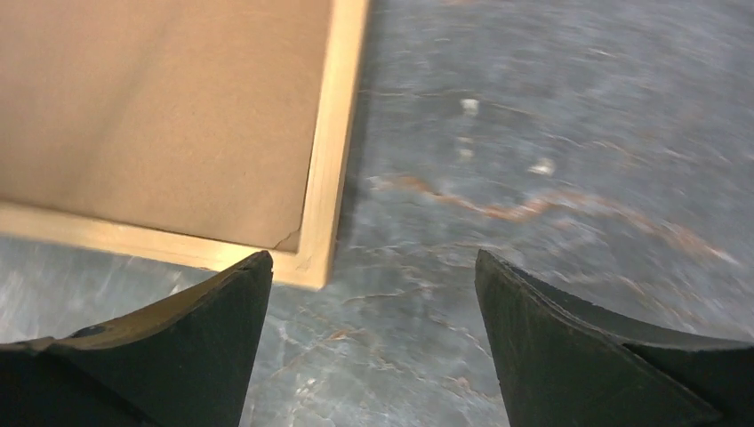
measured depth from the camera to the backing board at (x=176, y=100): 8.0 in
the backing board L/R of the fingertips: left
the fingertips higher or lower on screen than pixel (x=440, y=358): higher
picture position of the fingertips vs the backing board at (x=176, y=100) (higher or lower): lower
